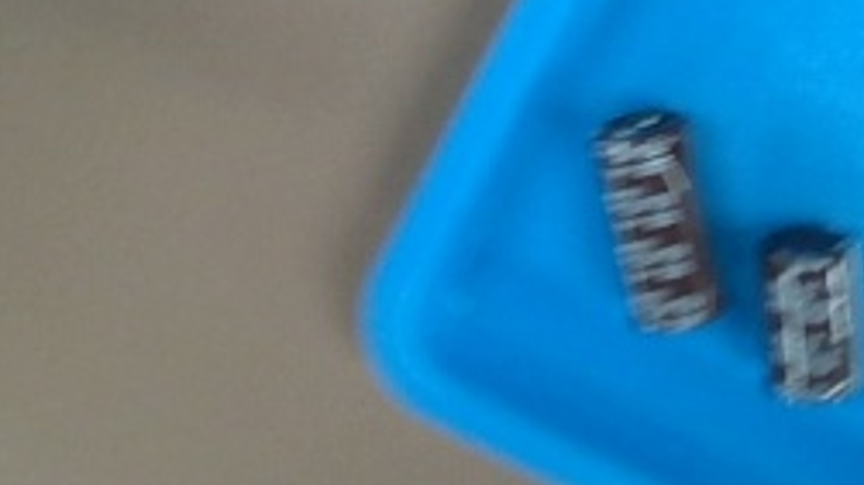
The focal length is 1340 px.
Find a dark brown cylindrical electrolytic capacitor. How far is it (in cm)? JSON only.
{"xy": [655, 211], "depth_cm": 38.1}
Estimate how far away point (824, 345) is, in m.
0.386
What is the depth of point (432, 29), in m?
0.406
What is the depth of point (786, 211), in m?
0.409
